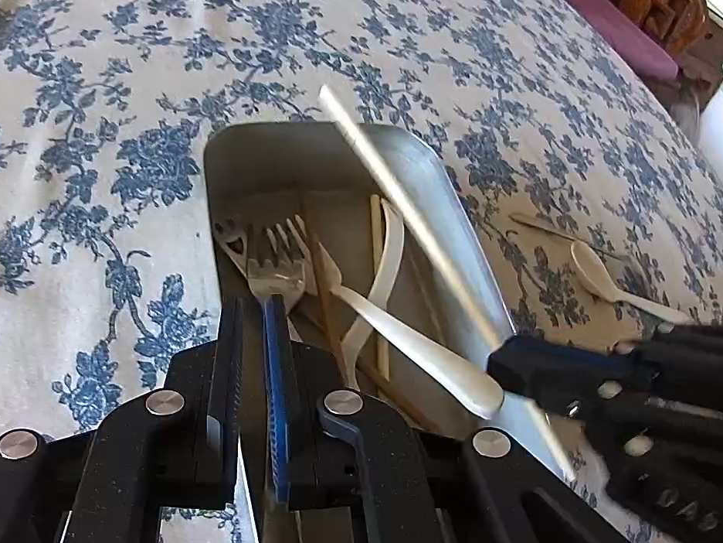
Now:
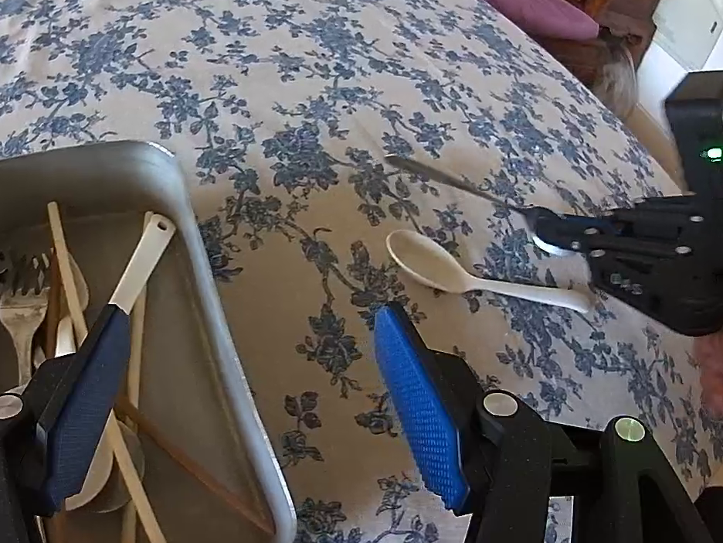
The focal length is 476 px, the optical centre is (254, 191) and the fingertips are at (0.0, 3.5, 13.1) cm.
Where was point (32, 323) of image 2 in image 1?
[288, 296]
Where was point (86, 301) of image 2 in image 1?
[340, 279]
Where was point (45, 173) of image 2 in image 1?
[293, 143]
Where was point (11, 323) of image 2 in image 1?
[262, 295]
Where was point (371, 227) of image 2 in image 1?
[547, 235]
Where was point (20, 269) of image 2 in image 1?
[251, 239]
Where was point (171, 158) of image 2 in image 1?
[428, 150]
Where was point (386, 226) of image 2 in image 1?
[557, 236]
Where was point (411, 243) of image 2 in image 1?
[583, 254]
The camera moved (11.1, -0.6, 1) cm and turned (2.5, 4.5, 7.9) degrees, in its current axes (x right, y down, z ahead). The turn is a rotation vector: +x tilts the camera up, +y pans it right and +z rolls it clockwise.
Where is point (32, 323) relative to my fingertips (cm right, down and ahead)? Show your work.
Same point in image 1: (288, 296)
Lens distortion: too large to triangulate
Estimated depth ~ 20.2 cm
Right of the camera ~ -10.5 cm
Down from the camera ~ 6.3 cm
Offset = (right, down, depth) - fingertips = (-10.5, 6.3, 20.2) - (0.0, 3.5, 13.1) = (-10.5, 2.8, 7.1) cm
Between the fingers? no
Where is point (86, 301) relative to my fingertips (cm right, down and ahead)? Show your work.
Same point in image 1: (340, 279)
Lens distortion: small
With the camera's turn undone = (340, 279) rotated by (-2.5, -4.5, -7.9) degrees = (315, 289)
Shift in x = 315 - 86 = 229 px
Pixels from centre = 315 - 254 = 61 px
Depth = (focal length * move right - pixels from centre * move ahead) / shift = (476 * 11.1 - 61 * 1) / 229 = (5283.6 - 61) / 229 = 5222.6 / 229 = 22.8 cm
Right of the camera ~ -8.5 cm
Down from the camera ~ 5.6 cm
Offset = (right, down, depth) - fingertips = (-8.5, 5.6, 22.8) - (0.0, 3.5, 13.1) = (-8.5, 2.1, 9.7) cm
Between the fingers? no
